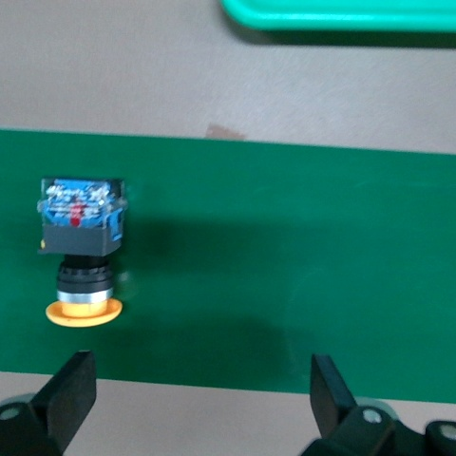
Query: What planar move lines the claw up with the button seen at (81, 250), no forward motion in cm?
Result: Left 6.7 centimeters and up 4.5 centimeters
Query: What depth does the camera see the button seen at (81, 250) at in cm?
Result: 19.1 centimeters
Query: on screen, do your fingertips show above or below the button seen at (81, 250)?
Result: Below
